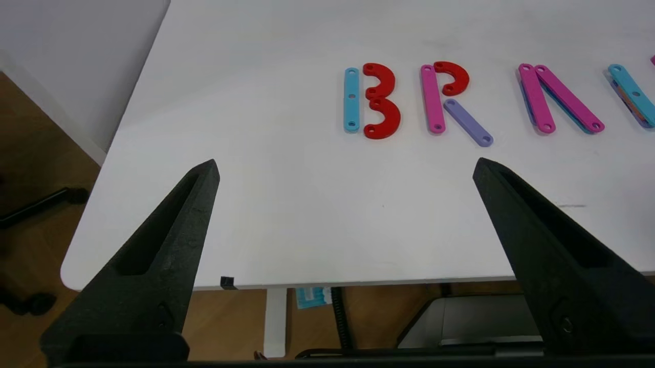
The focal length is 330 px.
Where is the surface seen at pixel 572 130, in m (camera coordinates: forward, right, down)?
(0.408, 0.310, -0.064)

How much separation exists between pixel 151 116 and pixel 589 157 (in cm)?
56.5

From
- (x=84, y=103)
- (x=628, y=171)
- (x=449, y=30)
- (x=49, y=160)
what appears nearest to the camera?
(x=628, y=171)

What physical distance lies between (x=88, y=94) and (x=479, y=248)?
52.5 cm

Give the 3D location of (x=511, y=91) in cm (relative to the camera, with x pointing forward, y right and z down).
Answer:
(44.6, 25.5, -12.3)

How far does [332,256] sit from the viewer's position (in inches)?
13.48

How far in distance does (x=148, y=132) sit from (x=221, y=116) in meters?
0.10

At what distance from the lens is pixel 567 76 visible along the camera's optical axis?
45.3cm

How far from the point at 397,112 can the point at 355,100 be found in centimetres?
5.7

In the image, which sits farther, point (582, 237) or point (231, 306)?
point (231, 306)

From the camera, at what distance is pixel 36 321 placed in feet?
3.42

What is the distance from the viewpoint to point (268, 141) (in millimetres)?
426

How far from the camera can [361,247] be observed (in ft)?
1.14

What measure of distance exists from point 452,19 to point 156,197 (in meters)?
0.52

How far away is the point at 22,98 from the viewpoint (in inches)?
61.62

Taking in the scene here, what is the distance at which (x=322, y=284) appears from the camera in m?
0.33

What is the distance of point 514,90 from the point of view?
0.45 m

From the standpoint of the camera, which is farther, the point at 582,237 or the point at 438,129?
the point at 438,129

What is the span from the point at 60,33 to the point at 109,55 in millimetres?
80

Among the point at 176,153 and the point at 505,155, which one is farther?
the point at 176,153

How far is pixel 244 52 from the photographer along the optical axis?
20.55 inches

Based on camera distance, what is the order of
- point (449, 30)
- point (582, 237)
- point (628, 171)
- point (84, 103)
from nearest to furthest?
point (582, 237) < point (628, 171) < point (84, 103) < point (449, 30)

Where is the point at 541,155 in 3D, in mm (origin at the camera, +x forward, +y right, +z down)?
(392, 260, -31)
